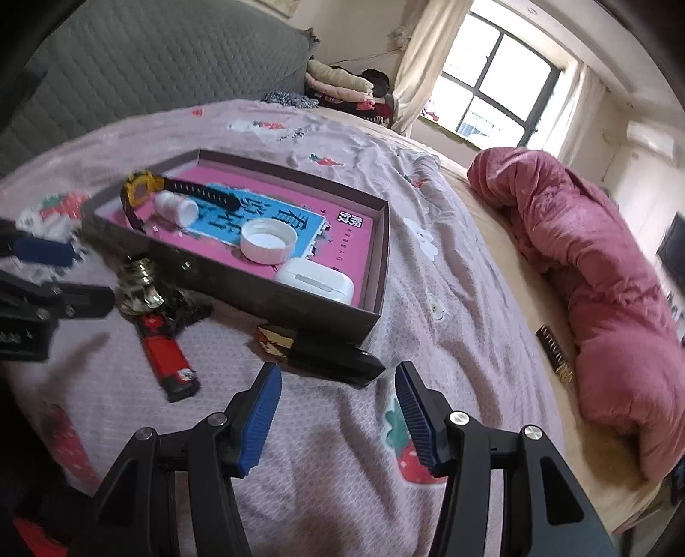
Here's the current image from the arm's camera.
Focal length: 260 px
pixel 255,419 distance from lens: 0.081 metres
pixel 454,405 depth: 0.180 metres
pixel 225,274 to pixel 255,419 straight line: 0.110 metres
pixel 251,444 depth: 0.072 metres
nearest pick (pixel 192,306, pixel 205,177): pixel 192,306
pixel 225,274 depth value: 0.162 metres
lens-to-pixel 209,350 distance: 0.156 metres
